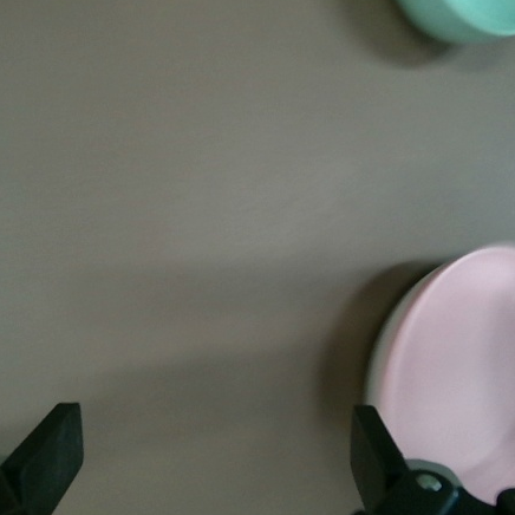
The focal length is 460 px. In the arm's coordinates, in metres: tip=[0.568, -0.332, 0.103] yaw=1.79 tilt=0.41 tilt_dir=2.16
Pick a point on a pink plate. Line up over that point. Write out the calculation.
Pink plate: at (478, 378)
Where the gripper would land: (155, 376)
Error right in the picture ≈ 0.251 m
Error up in the picture ≈ -0.024 m
Picture right, in the arm's axes = (cos(yaw), sin(yaw)) = (cos(1.79), sin(1.79)) = (-0.217, 0.976)
Picture up, in the arm's axes = (-sin(yaw), cos(yaw)) = (-0.976, -0.217)
Move = error right × picture right + error up × picture up = 0.251 × (-0.217, 0.976) + (-0.024) × (-0.976, -0.217) = (-0.031, 0.250) m
New position = tip + move = (0.568, -0.332) + (-0.031, 0.250) = (0.537, -0.082) m
Distance to move = √((-0.031)² + 0.250²) = 0.252 m
Lined up before moving (within 0.02 m)? 0.252 ≥ 0.02, so no
